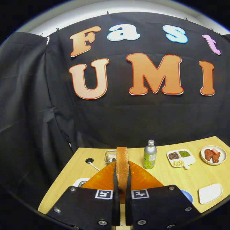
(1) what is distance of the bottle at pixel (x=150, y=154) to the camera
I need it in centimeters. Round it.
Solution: 42 cm, roughly.
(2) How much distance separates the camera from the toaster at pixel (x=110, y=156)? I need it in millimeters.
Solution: Depth: 517 mm.
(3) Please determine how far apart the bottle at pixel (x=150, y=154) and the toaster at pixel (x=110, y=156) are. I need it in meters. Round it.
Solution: It comes to 0.21 m.
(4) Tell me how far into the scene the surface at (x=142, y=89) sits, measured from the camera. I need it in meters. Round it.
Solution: Roughly 0.62 m.
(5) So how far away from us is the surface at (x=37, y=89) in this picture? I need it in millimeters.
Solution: Close to 652 mm.
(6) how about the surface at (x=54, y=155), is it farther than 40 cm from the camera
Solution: Yes
